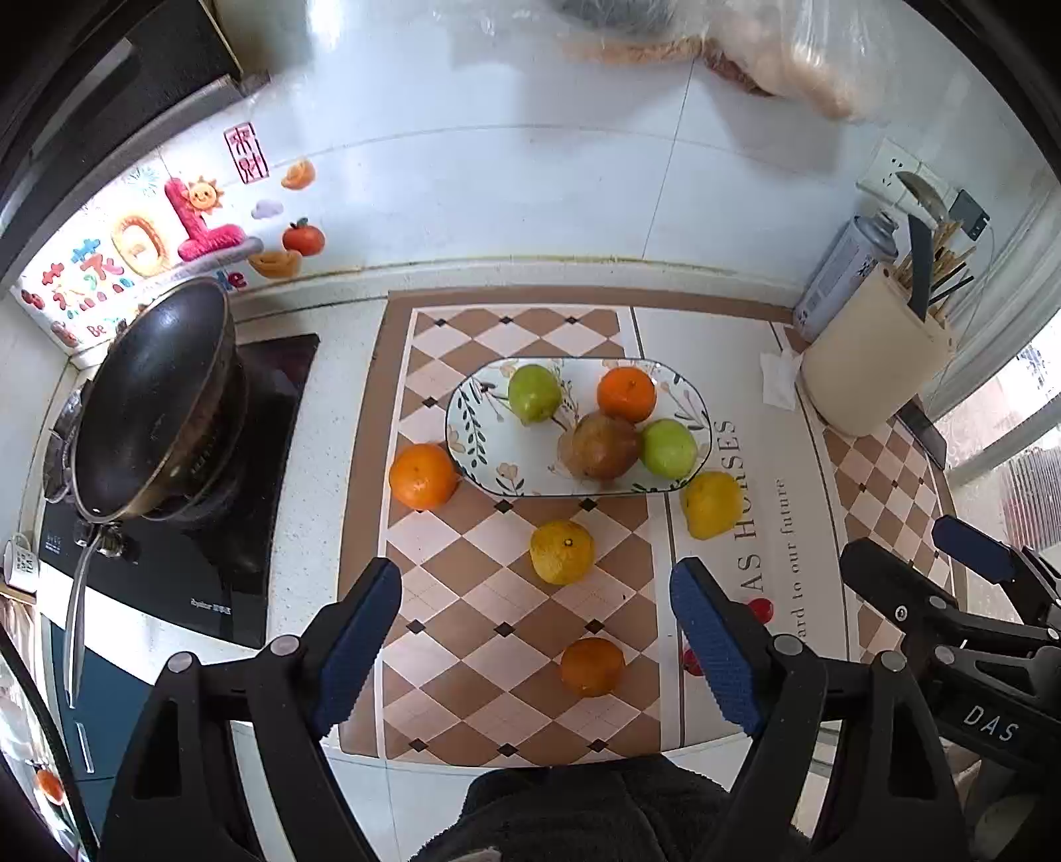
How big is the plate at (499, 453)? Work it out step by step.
Real size ≈ 27.8 cm
Edge pixels: (446, 427), (711, 427)
Size in pixels = 711 - 446 = 265 px
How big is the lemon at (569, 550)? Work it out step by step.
Real size ≈ 5.4 cm
Edge pixels: (531, 556), (594, 547)
Size in pixels = √((594 - 531)² + (556 - 547)²) = 64 px
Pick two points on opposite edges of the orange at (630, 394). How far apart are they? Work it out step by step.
Real size ≈ 6.0 cm
Edge pixels: (598, 384), (655, 402)
Size in pixels = √((655 - 598)² + (402 - 384)²) = 60 px
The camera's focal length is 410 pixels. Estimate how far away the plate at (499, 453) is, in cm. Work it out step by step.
Distance = focal length × real size / size in pixels = 410 × 27.8 / 265 = 43.0 cm
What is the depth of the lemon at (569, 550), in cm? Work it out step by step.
Distance = focal length × real size / size in pixels = 410 × 5.4 / 64 = 34.6 cm
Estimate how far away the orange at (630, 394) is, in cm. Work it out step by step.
Distance = focal length × real size / size in pixels = 410 × 6.0 / 60 = 41.0 cm
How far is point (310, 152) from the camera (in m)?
0.30
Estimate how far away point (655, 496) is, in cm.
40.3
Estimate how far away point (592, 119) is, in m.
0.30
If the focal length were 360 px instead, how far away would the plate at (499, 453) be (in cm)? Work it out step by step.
Distance = focal length × real size / size in pixels = 360 × 27.8 / 265 = 37.8 cm
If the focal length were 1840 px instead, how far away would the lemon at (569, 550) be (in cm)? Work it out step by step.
Distance = focal length × real size / size in pixels = 1840 × 5.4 / 64 = 155.2 cm
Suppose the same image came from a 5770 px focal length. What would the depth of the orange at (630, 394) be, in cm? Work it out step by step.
Distance = focal length × real size / size in pixels = 5770 × 6.0 / 60 = 577.0 cm
